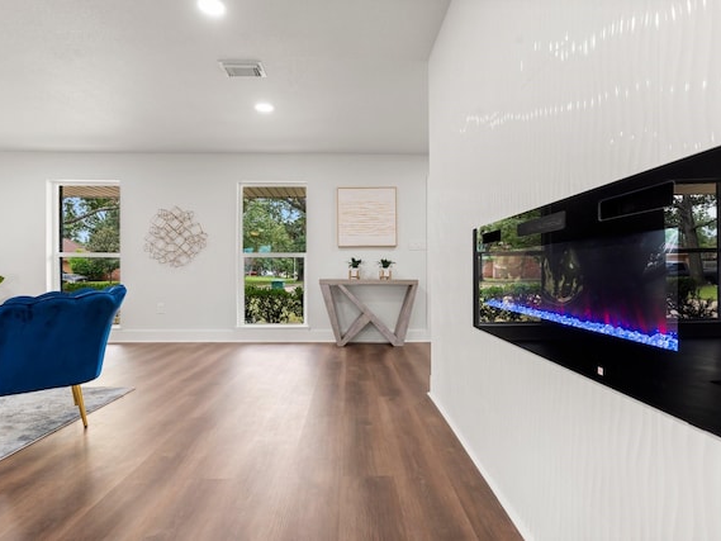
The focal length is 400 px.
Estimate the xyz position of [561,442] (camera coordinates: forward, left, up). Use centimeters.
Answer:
(116, -58, -49)

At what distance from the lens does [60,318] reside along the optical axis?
7.44 feet

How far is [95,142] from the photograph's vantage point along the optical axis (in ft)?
16.1

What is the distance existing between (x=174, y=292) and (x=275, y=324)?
140 centimetres

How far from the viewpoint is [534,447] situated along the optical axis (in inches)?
52.7

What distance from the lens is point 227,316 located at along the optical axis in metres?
5.38

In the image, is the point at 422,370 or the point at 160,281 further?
the point at 160,281

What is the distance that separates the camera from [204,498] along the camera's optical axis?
5.46 ft

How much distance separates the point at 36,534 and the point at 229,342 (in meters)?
3.93

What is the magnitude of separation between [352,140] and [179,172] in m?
2.40

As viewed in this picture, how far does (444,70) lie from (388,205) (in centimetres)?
288

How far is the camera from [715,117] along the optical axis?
0.67 metres

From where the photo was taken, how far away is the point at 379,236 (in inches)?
212

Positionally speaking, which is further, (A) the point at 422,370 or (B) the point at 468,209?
(A) the point at 422,370

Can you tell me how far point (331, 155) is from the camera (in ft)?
17.8

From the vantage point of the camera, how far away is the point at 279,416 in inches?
103

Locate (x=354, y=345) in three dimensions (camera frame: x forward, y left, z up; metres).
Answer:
(5.20, 0.08, -0.96)

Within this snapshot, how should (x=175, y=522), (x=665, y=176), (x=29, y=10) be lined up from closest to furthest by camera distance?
(x=665, y=176)
(x=175, y=522)
(x=29, y=10)

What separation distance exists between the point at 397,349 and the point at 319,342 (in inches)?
41.4

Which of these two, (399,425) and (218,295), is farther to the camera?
(218,295)

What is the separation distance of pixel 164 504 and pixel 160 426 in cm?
93

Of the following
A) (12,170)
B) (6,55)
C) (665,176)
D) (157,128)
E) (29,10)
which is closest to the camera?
(665,176)

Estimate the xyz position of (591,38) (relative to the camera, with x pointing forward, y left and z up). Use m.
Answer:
(1.03, -0.59, 0.59)
